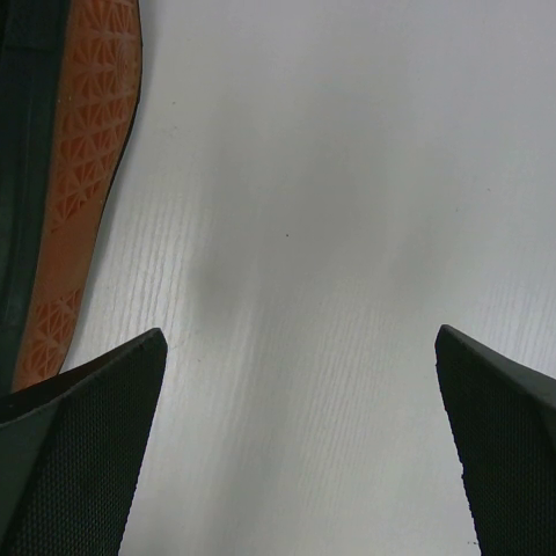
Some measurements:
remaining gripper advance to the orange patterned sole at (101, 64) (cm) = 12.2
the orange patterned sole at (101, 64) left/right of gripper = left
